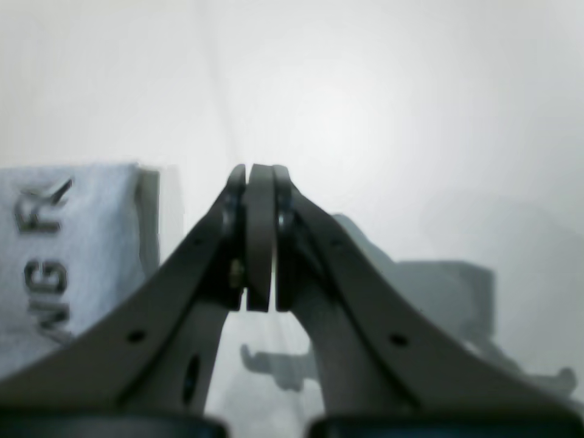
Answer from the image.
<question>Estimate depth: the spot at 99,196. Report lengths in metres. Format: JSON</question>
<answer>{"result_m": 0.193}</answer>
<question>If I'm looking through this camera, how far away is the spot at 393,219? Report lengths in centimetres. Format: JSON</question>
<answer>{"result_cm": 18.7}</answer>
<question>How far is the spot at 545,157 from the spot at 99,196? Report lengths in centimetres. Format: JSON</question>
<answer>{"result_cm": 23.9}</answer>
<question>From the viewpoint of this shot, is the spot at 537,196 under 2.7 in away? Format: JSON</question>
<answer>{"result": false}</answer>
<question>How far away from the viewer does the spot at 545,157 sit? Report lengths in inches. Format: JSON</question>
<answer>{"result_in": 6.6}</answer>
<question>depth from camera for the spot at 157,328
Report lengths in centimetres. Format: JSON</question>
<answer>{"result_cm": 5.7}</answer>
